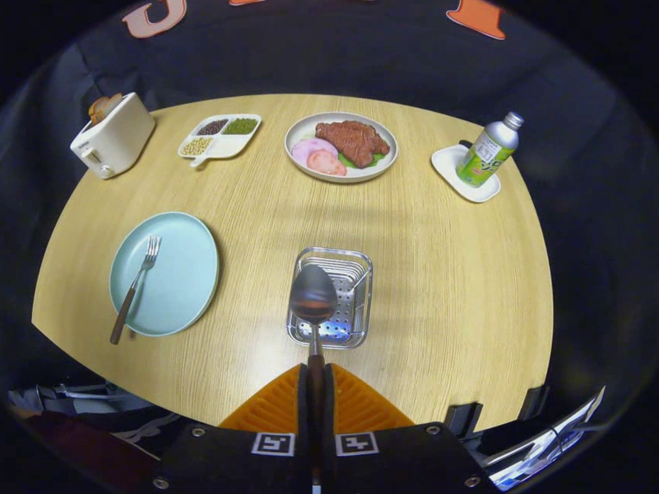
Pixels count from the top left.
distance from the fork @ x=136, y=286 to the tabletop @ x=448, y=286? Tell me briefly.
It comes to 0.465 m.
distance from pixel x=470, y=178 to the pale blue plate @ x=180, y=274? Tell me briefly.
It comes to 0.510 m.
distance from pixel x=211, y=333 to pixel x=290, y=134? Tell me briefly.
It comes to 0.396 m.
distance from pixel x=510, y=233 to pixel x=516, y=339? Tell me briefly.
It comes to 0.216 m.
